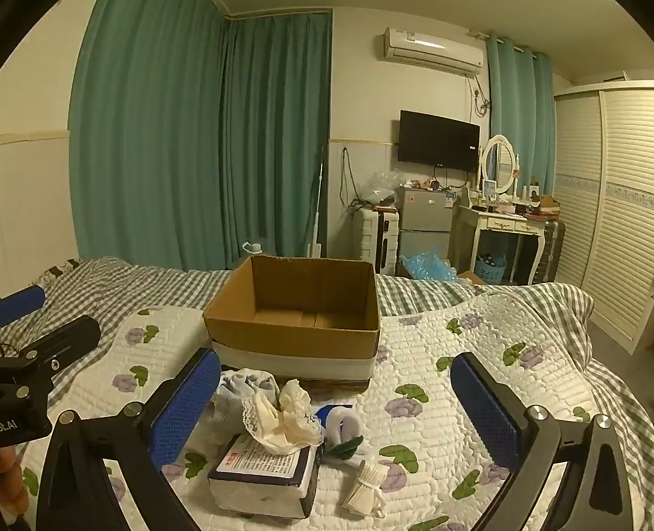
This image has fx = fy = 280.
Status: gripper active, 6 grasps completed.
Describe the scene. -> A bedroom is seen over a bed with a floral quilt, on which sit an open cardboard box, a smaller box and some bundled cloth items. Behind it are long curtains, a wall-mounted TV, an air conditioner, a small fridge, a dressing table and a white louvered wardrobe. Black gripper arms with blue pads reach in from both sides.
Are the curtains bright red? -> No, they're teal green.
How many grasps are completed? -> The status says 6 grasps are completed.
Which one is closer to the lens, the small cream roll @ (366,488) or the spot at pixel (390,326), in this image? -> the small cream roll @ (366,488)
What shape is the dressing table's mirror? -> The mirror is oval.
